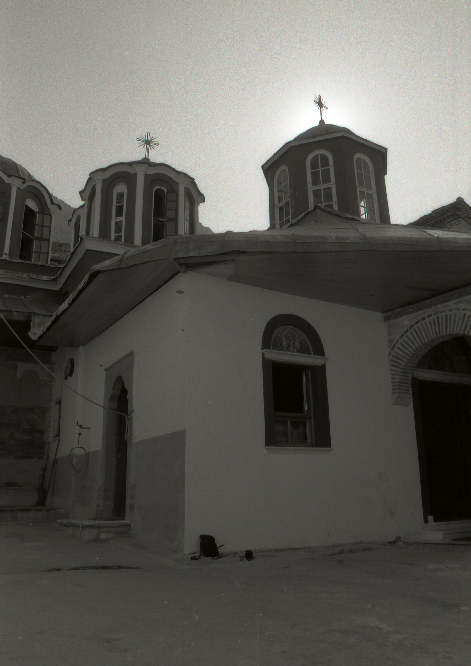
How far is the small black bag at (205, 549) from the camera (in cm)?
549.6
